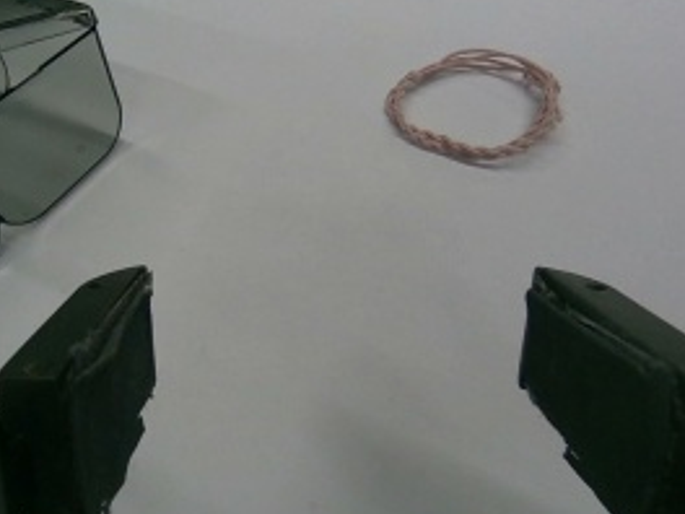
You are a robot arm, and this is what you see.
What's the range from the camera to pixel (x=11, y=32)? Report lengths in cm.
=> 17cm.
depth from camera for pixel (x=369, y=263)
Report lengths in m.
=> 0.18m.
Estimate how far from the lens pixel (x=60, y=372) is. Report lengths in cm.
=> 6cm.
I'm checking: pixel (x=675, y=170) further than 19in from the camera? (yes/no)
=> No.
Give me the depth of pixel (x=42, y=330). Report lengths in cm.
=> 7cm.
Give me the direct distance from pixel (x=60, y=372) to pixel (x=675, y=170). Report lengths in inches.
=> 8in.
